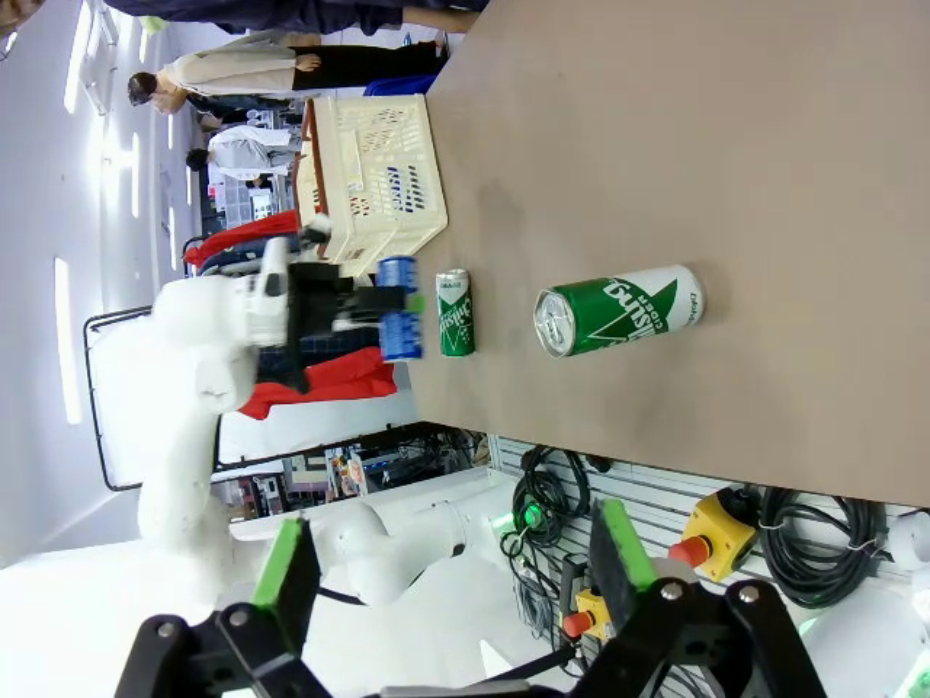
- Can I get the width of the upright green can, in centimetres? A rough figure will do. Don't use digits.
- Five centimetres
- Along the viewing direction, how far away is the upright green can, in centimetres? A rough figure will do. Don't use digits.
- Thirty-six centimetres
